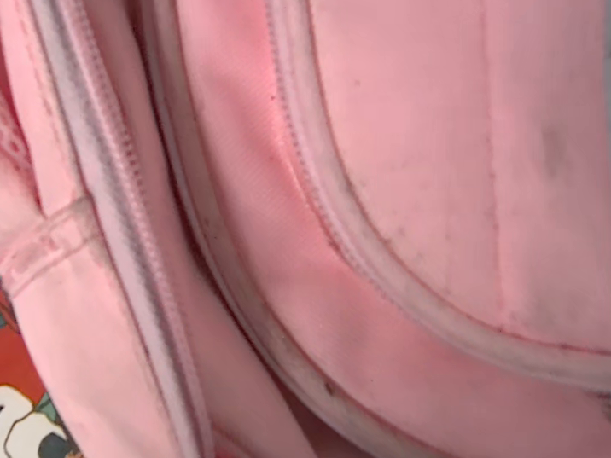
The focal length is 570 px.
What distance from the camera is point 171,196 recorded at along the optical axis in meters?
0.109

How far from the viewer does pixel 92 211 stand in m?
0.091

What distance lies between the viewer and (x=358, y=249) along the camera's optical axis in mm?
101

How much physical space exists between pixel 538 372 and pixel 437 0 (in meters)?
0.059

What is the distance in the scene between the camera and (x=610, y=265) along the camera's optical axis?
0.099 m

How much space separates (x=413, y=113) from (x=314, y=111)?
0.054ft

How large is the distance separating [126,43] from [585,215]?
0.280 ft

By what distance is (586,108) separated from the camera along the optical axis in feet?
0.316

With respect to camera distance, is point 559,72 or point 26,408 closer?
point 559,72

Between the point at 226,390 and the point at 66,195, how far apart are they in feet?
0.142

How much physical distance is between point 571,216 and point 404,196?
0.084 feet

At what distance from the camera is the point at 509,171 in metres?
0.099

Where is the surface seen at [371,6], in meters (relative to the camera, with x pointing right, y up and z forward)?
(0.011, 0.035, 0.098)

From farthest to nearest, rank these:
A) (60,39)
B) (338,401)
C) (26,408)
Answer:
(26,408), (338,401), (60,39)

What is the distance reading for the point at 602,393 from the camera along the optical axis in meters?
0.107

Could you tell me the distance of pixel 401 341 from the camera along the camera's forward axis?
0.110 metres

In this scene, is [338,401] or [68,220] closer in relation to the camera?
[68,220]

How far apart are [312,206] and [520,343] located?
40 millimetres

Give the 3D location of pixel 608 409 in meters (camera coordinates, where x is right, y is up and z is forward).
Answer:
(0.049, -0.028, 0.107)

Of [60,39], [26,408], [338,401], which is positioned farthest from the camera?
[26,408]

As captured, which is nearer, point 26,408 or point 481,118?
point 481,118

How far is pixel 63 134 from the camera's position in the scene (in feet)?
0.295

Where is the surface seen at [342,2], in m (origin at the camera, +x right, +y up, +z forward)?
(0.006, 0.036, 0.098)
